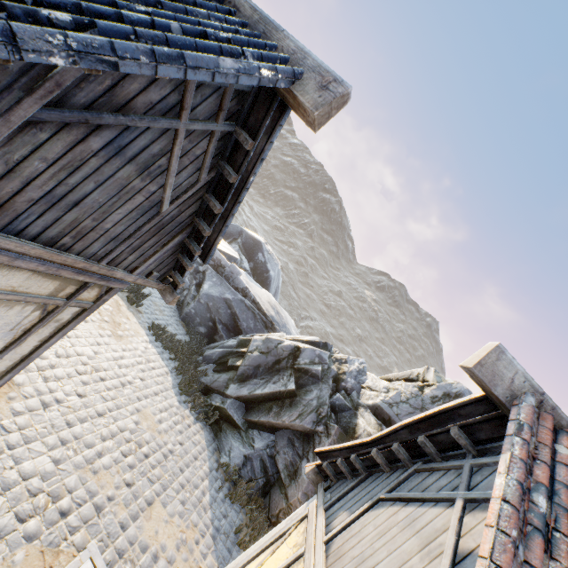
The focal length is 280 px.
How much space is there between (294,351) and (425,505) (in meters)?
8.09

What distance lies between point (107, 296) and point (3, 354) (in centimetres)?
129

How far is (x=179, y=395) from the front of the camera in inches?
344

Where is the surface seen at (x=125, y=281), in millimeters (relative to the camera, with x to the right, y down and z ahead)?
(-2182, -31, 3912)

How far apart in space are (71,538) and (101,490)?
816 mm

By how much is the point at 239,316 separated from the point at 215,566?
9.08 m

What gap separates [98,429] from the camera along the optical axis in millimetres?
5625

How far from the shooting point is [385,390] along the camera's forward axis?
384 inches

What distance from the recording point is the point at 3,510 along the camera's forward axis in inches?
145

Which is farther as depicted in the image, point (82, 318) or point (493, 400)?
point (82, 318)

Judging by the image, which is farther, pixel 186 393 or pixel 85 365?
pixel 186 393

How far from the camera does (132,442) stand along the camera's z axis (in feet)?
20.0

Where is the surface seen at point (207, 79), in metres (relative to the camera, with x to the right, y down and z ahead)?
(-0.51, -1.37, 1.90)

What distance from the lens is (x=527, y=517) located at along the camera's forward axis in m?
1.81

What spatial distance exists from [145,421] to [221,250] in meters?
13.0

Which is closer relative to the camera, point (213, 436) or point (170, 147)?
point (170, 147)

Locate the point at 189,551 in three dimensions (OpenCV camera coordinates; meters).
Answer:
(-1.83, 5.17, 5.49)

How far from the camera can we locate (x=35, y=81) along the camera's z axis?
1747 mm

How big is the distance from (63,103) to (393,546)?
14.8ft

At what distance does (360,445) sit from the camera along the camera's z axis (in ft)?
13.1

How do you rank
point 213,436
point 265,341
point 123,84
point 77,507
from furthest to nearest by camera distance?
point 265,341, point 213,436, point 77,507, point 123,84

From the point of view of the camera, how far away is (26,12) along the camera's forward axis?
4.51 feet

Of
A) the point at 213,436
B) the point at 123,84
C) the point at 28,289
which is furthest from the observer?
the point at 213,436
